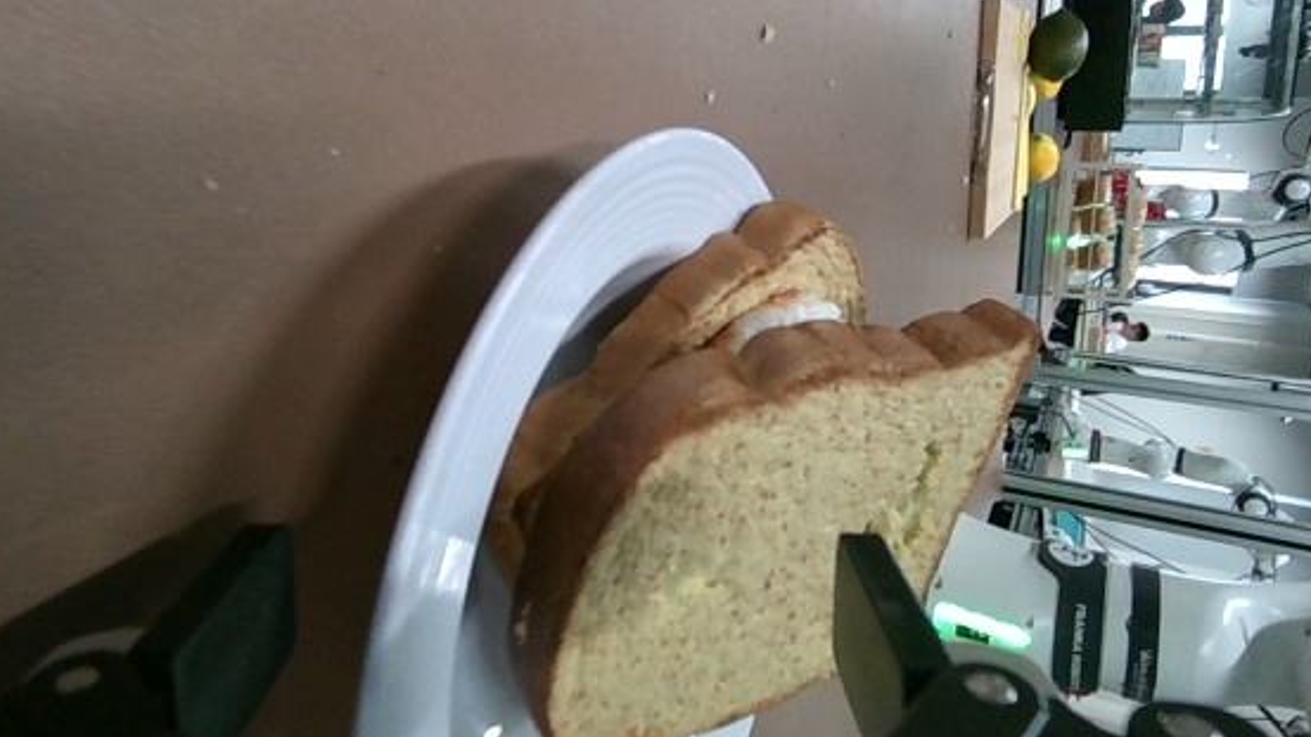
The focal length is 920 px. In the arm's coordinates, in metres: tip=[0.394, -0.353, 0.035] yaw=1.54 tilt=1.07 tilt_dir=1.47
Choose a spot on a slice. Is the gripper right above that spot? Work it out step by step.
Slice: at (672, 612)
Going straight down, the gripper lands at: (384, 534)
Gap right in the image ≈ 0.039 m
Gap up in the image ≈ -0.026 m
Image right, in the arm's axes = (cos(yaw), sin(yaw)) = (cos(1.54), sin(1.54)) = (0.031, 1.000)
Image up, in the arm's axes = (-sin(yaw), cos(yaw)) = (-1.000, 0.031)
Move = gap right · image right + gap up · image up = 0.039 · (0.031, 1.000) + (-0.026) · (-1.000, 0.031) = (0.027, 0.038) m
Target = tip + move = (0.394, -0.353) + (0.027, 0.038) = (0.421, -0.315) m
Distance to move = √(0.027² + 0.038²) = 0.047 m
Lined up (within 0.02 m)? 0.047 ≥ 0.02, so no
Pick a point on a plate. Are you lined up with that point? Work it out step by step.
Plate: at (444, 726)
Going straight down, the gripper lands at: (384, 534)
Gap right in the image ≈ -0.018 m (as if seen from straight overhead; perspective puts the point's pixel right of the landing spot)
Gap up in the image ≈ -0.021 m
Image right, in the arm's axes = (cos(yaw), sin(yaw)) = (cos(1.54), sin(1.54)) = (0.031, 1.000)
Image up, in the arm's axes = (-sin(yaw), cos(yaw)) = (-1.000, 0.031)
Move = gap right · image right + gap up · image up = -0.018 · (0.031, 1.000) + (-0.021) · (-1.000, 0.031) = (0.020, -0.019) m
Target = tip + move = (0.394, -0.353) + (0.020, -0.019) = (0.414, -0.372) m
Distance to move = √(0.020² + (-0.019)²) = 0.028 m
Lined up (within 0.02 m)? 0.028 ≥ 0.02, so no
